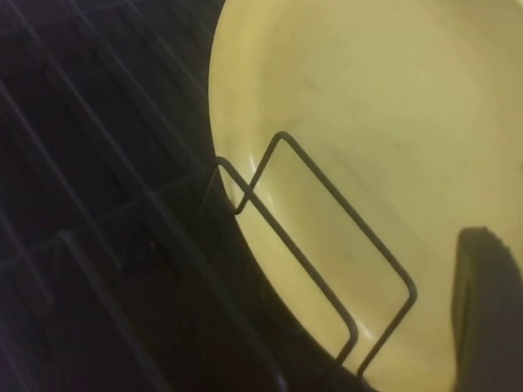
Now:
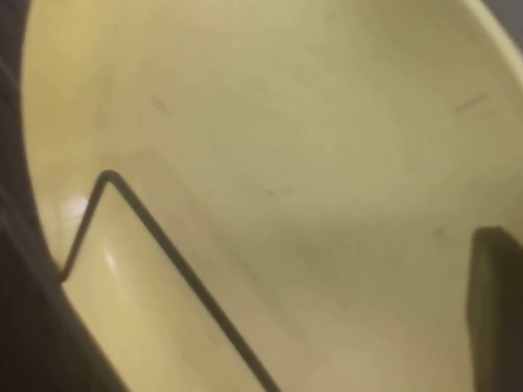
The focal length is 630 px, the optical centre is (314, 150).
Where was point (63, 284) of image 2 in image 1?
[236, 216]
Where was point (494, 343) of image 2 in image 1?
on the gripper
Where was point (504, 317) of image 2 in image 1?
on the gripper
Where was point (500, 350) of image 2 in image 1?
on the gripper
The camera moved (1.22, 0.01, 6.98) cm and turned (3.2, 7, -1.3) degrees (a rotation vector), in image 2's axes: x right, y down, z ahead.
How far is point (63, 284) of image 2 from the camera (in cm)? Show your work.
In image 1: (236, 216)
Lens distortion: small
Corrected for the turn = (236, 216) rotated by (-3.2, -7, 1.3) degrees = (153, 251)
Disparity in x = 153 - 63 = 90 px
Pixels from centre = 153 - 314 = -161 px
Depth = (focal length * move right - pixels from centre * move ahead) / disparity = (630 * 1.22 - (-161) * 6.98) / 90 = (768.6 - (-1123.78)) / 90 = 1892.38 / 90 = 21.0 cm
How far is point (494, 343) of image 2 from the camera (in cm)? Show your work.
In image 1: it moves with the camera, so can't triangulate
Estimated depth ≈ 7.7 cm
